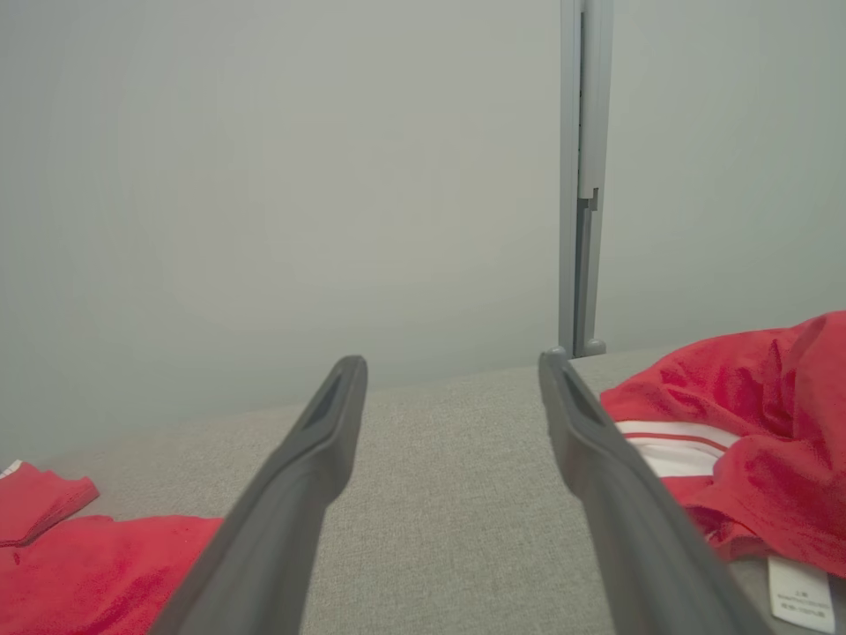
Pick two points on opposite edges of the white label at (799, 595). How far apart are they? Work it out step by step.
Real span ≈ 2.9 cm
Opposite edges: (769, 595), (830, 595)
Apparent span = 830 − 769 = 61 px
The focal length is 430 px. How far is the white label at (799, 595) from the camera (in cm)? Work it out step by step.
Depth = focal length × real span ÷ apparent span = 430 × 2.9 ÷ 61 = 20.4 cm
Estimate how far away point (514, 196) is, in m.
0.639
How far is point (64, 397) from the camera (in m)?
0.602
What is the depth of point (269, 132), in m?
0.538
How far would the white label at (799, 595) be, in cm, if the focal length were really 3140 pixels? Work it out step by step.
Depth = focal length × real span ÷ apparent span = 3140 × 2.9 ÷ 61 = 149.3 cm
